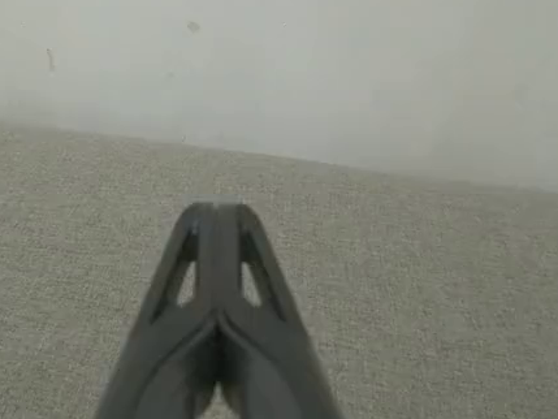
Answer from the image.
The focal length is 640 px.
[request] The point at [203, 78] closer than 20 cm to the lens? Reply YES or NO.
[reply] NO
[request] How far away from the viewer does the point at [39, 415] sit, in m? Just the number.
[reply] 0.255
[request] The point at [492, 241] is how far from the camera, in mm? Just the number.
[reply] 404
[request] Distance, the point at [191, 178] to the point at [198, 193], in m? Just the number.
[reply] 0.017
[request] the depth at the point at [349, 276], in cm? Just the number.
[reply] 35.1
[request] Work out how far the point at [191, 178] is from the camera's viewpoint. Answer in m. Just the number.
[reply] 0.408
